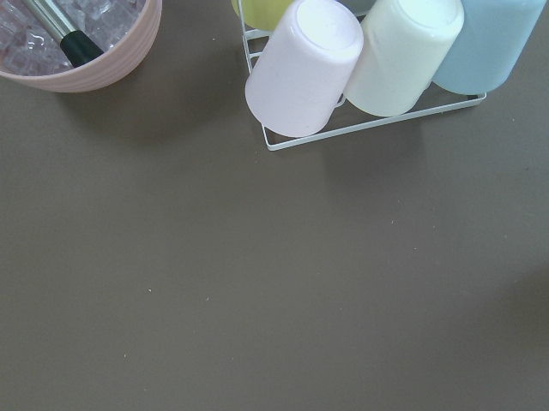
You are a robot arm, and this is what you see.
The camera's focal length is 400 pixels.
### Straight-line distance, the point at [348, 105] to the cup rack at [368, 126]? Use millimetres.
Close to 31 mm.

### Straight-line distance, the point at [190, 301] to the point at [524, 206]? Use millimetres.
Close to 343 mm.

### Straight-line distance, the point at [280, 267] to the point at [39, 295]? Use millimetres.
Close to 243 mm.

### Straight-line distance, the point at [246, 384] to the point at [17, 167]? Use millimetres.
Close to 327 mm.

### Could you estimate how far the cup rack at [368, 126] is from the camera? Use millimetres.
The camera is 409 mm from the cup rack at [368, 126].

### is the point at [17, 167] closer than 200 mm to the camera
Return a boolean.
False

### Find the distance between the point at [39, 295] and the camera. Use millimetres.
Maybe 399 mm.

